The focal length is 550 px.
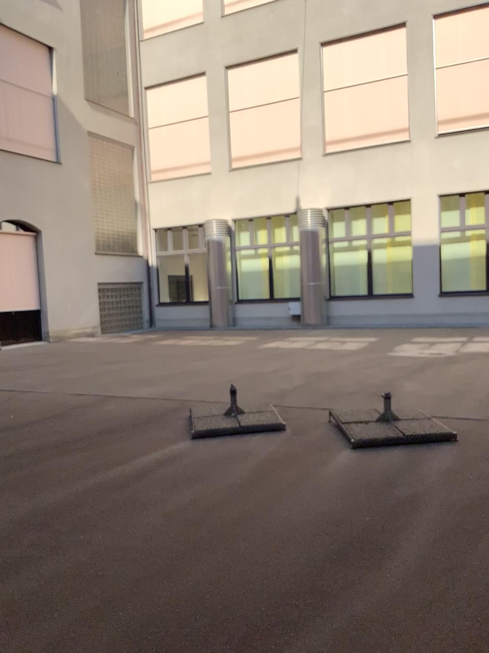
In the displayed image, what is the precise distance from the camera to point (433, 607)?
7.70ft

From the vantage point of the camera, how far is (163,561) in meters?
2.85

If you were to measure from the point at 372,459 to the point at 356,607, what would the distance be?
1874mm

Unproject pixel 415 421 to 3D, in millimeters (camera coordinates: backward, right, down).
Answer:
(-4895, 1506, 854)

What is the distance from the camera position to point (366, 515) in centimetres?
325

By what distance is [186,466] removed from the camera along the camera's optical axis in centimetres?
427

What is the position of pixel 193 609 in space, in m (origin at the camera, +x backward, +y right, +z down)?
(-2.42, -0.23, 1.25)

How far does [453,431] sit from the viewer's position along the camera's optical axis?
4641 mm

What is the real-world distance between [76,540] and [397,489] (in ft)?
6.59

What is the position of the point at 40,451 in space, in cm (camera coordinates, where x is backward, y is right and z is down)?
(-486, -180, 112)

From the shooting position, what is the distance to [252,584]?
259 cm

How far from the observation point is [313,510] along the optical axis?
336cm

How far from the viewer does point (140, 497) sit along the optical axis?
3.71m

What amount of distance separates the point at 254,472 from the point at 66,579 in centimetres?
165

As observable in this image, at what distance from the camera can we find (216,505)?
11.5 feet
